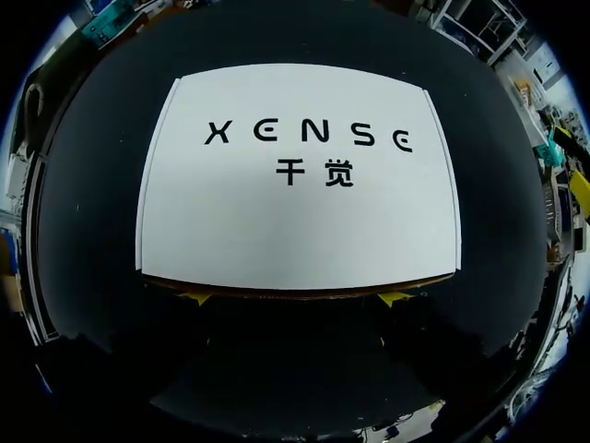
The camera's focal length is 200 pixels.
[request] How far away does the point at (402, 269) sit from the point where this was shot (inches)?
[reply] approx. 3.1 in
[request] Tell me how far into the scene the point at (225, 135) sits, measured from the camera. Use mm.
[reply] approx. 84 mm
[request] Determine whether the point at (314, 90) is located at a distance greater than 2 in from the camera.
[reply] yep
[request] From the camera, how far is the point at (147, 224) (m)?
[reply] approx. 0.075 m
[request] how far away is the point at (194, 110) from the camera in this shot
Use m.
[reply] approx. 0.084 m
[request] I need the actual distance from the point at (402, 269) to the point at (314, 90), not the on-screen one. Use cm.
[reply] approx. 10.4 cm
